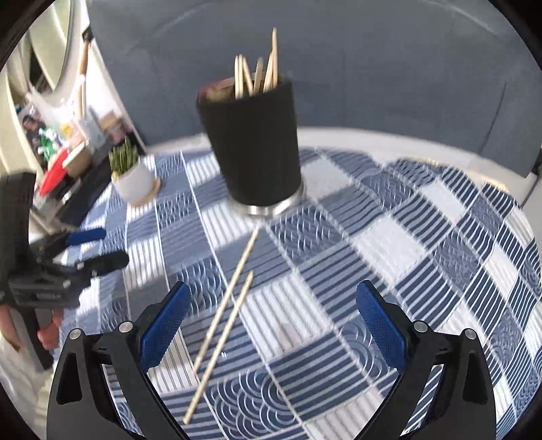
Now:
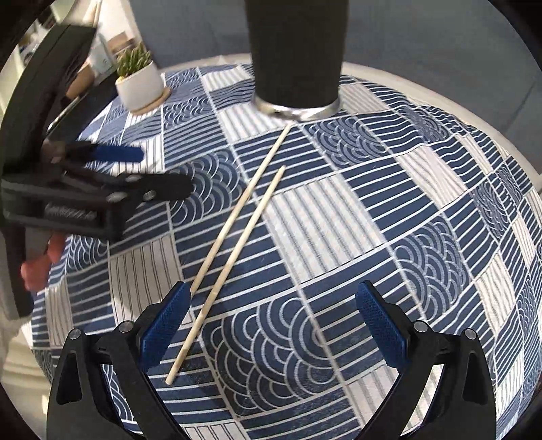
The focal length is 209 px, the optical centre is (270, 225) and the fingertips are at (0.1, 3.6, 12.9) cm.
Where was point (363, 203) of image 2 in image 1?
[316, 296]
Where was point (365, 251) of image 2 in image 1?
[315, 335]
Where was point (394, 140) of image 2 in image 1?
[351, 220]
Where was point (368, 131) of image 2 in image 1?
[327, 217]
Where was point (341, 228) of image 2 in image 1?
[296, 319]
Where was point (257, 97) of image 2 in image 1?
[231, 196]
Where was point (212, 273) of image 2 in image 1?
[206, 360]
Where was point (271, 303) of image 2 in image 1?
[247, 374]
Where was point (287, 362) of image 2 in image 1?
[260, 410]
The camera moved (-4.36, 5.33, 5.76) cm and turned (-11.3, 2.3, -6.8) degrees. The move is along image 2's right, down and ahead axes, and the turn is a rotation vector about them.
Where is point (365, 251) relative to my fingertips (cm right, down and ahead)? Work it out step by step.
Same point in image 1: (315, 335)
Lens distortion: large, but it mostly cancels out here
Without the rotation = (315, 335) rotated by (11.3, -2.3, 6.8) degrees = (293, 290)
Disparity in x = 293 - 365 = -72 px
Pixels from centre = 293 - 270 = 23 px
Depth = (focal length * move right - pixels from centre * move ahead) / disparity = (209 * (-4.36) - 23 * 5.76) / (-72) = (-911.24 - 132.48) / (-72) = -1043.72 / (-72) = 14.5 cm
Right of the camera ~ 7.1 cm
Down from the camera ~ 1.9 cm
From the fingertips = (right, down, depth) - fingertips = (7.1, 1.9, 14.5) - (0.1, 3.6, 12.9) = (7.0, -1.7, 1.6) cm
Would the fingertips close on that exact spot? no
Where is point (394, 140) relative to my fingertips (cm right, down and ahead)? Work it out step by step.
Same point in image 1: (351, 220)
Lens distortion: too large to triangulate
Depth ~ 19.0 cm
Right of the camera ~ 13.9 cm
Down from the camera ~ -9.5 cm
From the fingertips = (right, down, depth) - fingertips = (13.9, -9.5, 19.0) - (0.1, 3.6, 12.9) = (13.8, -13.1, 6.1) cm
Would the fingertips close on that exact spot? no
